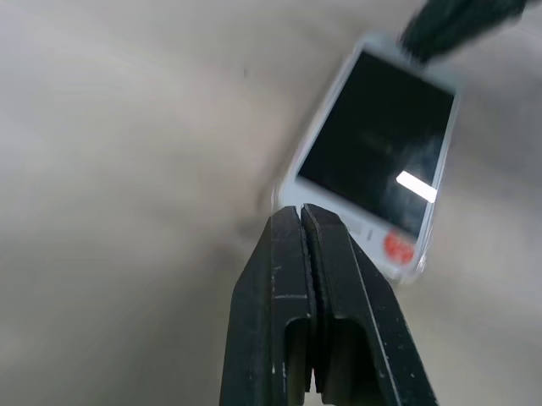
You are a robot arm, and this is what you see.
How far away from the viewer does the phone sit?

Somewhere near 135 mm.

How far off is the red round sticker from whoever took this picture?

I'd say 118 mm.

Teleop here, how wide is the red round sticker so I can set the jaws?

roughly 12 mm

